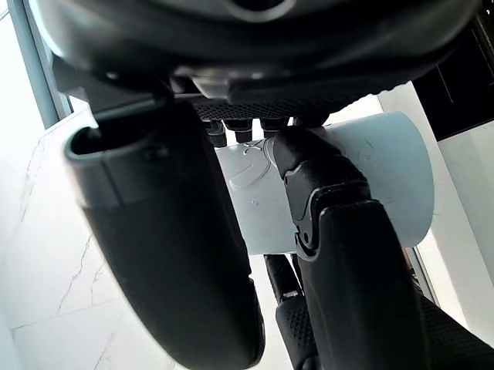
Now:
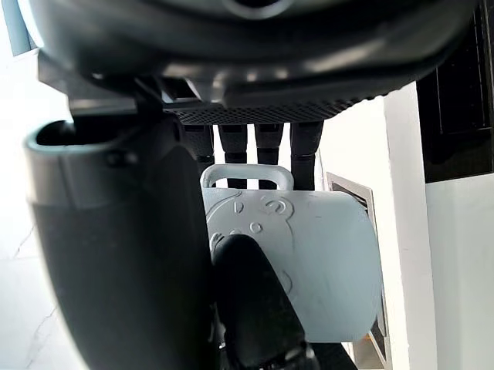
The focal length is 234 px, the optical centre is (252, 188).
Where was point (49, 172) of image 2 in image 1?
moved
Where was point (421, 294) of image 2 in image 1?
[467, 266]
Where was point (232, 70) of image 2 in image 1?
on the gripper
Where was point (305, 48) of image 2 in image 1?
on the gripper
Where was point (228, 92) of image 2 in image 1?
on the gripper
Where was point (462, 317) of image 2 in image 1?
out of view
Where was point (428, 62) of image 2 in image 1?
on the gripper
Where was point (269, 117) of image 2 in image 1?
on the gripper
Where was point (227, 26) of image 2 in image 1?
on the gripper
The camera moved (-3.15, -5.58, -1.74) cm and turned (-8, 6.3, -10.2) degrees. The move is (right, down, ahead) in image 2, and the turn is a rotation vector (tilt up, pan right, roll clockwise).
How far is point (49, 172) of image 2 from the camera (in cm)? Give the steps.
Same point in image 1: it moved, so can't triangulate
Depth by eye ≈ 4.0 cm
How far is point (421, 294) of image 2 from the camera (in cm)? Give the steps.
Same point in image 1: (467, 266)
Lens distortion: small
With the camera's turn undone = (467, 266) rotated by (8, -6.3, 10.2) degrees = (404, 256)
Shift in y = 256 − 294 = -38 px
Pixels from centre = 256 − 188 = 68 px
Depth = (focal length × move down − pixels from centre × move ahead) ÷ shift = (234 × (-5.58) − 68 × (-1.74)) ÷ (-38) = (-1305.72 − (-118.32)) ÷ (-38) = -1187.4 ÷ (-38) = 31.2 cm
